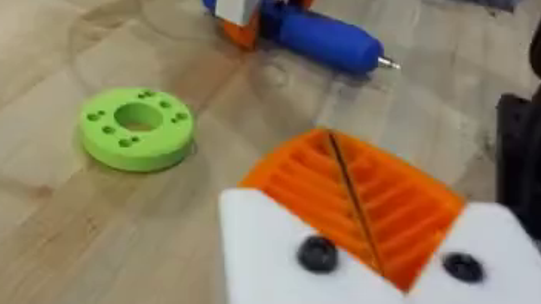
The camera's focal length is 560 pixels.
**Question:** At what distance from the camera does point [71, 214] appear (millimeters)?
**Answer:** around 359 millimeters

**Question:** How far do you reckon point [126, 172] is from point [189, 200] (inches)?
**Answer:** around 2.1 inches

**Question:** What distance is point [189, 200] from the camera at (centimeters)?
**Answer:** around 39.5 centimeters

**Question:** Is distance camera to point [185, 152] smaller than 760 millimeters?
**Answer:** yes

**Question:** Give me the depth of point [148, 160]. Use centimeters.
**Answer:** around 39.7 centimeters

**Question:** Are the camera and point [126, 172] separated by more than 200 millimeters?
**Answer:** yes

